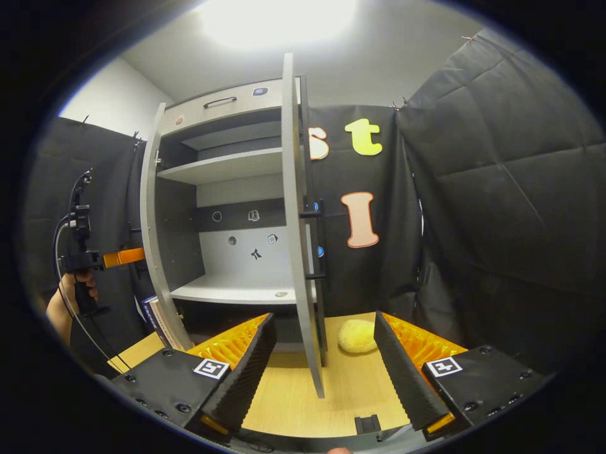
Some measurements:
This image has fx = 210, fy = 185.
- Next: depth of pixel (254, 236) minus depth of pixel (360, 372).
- Approximately 29.8 centimetres.
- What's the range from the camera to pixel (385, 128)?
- Approximately 98.4 centimetres.
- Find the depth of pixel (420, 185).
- Approximately 87.1 centimetres.
